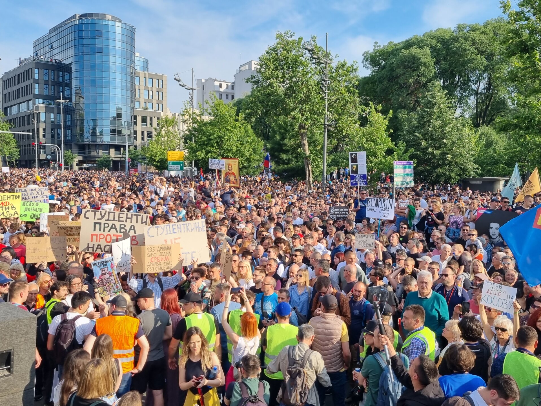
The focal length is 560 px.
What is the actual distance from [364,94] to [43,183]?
31.1m

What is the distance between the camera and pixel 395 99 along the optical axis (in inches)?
1905

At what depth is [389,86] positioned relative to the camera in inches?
1953

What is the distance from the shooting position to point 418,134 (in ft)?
104

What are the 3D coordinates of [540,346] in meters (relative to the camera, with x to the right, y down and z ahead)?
(2.63, 1.40, 5.34)

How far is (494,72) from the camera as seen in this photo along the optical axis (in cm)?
4758

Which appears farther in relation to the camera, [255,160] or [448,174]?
[255,160]

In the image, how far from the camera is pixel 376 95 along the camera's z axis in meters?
51.6

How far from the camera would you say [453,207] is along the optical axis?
44.1ft

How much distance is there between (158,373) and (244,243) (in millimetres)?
5076

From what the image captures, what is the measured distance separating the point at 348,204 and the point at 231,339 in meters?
15.1

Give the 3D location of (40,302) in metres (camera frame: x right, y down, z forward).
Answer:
(-3.04, 1.31, 7.50)

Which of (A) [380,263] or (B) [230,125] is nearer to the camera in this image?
(A) [380,263]

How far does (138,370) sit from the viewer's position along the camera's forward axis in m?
5.82

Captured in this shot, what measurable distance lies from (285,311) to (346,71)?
2621cm

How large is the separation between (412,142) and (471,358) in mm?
29292

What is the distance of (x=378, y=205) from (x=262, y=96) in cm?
1900

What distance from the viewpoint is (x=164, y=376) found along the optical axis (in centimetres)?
619

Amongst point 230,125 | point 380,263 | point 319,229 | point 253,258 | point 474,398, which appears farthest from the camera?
point 230,125

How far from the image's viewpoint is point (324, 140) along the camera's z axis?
27553 mm

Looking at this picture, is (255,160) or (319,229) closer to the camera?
(319,229)

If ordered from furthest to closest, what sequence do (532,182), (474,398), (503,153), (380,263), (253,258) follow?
(503,153) > (532,182) > (253,258) > (380,263) > (474,398)

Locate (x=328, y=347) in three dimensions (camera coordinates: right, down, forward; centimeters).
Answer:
(62, 154, 594)
